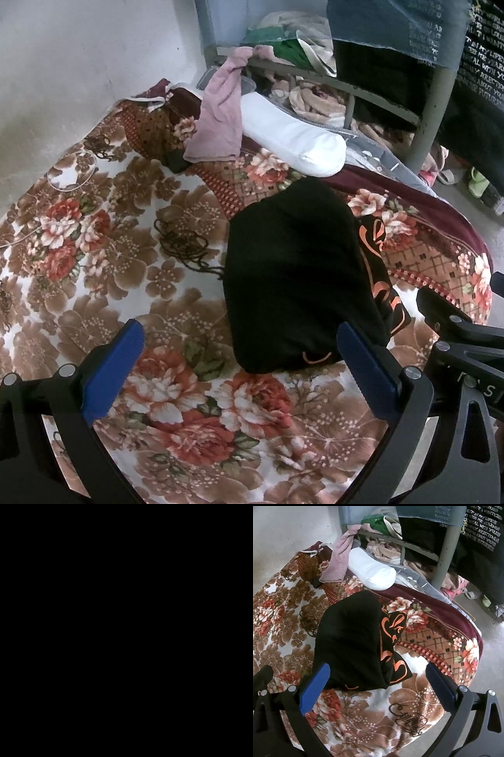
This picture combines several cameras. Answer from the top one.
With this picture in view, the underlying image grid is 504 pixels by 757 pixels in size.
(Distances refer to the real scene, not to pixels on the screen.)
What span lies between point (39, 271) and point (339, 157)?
870 millimetres

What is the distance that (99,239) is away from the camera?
0.518m

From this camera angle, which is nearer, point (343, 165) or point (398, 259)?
point (398, 259)

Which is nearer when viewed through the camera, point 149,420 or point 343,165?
point 149,420

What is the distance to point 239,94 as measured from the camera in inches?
24.83

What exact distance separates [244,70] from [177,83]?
0.283m

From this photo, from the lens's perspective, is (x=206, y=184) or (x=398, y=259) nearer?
(x=398, y=259)

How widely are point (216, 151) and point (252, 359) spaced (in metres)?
0.539

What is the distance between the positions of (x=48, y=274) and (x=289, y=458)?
709mm

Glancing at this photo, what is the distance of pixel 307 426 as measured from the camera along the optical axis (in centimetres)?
29.5

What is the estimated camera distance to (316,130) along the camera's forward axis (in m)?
0.537

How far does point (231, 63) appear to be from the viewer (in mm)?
585

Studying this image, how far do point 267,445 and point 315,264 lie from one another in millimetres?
300

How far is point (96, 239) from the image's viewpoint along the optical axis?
51.9 centimetres

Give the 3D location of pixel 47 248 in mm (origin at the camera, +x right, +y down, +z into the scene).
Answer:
(-612, -16, 518)

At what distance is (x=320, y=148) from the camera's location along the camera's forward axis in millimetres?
500

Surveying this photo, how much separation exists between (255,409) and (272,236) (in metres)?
0.277

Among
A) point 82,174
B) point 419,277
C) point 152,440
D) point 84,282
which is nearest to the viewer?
point 152,440

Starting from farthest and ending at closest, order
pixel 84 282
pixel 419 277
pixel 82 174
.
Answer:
pixel 82 174 → pixel 84 282 → pixel 419 277

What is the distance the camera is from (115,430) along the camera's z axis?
0.291 m

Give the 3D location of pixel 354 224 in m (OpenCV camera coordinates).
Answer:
(0.173, -0.048, 0.374)

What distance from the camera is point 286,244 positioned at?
35.3 cm

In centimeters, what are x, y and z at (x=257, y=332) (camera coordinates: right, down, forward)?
(0.7, 10.9, 31.0)
